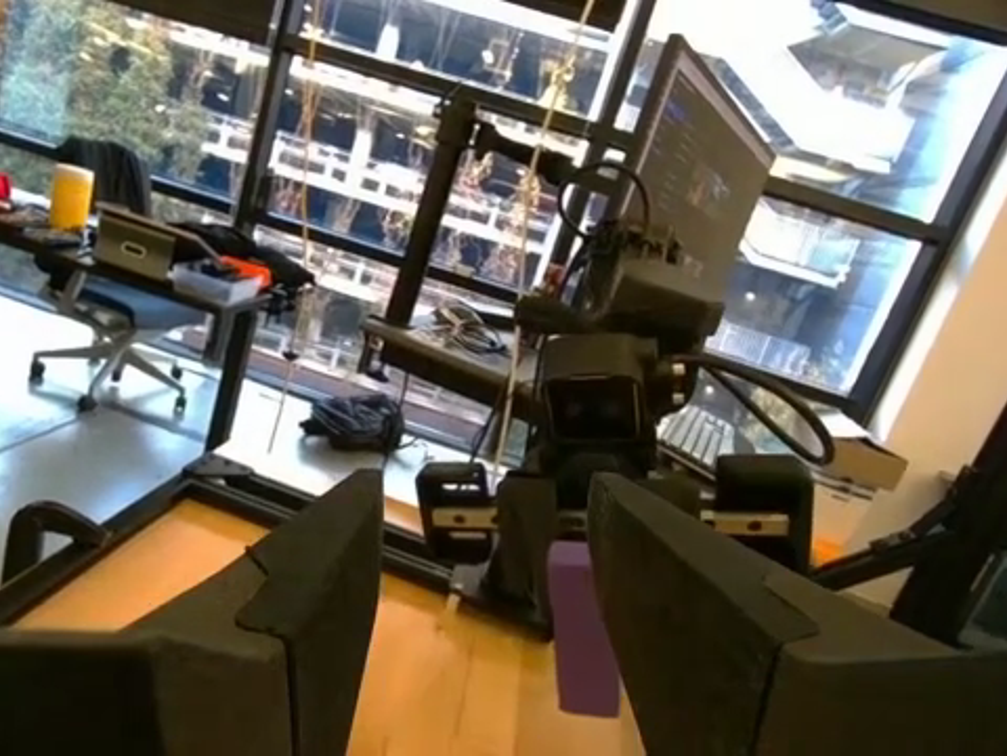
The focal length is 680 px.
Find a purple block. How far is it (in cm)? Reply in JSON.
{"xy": [584, 658], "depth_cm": 28.2}
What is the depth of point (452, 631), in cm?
67.4
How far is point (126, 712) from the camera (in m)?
0.036
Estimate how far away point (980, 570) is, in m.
0.629
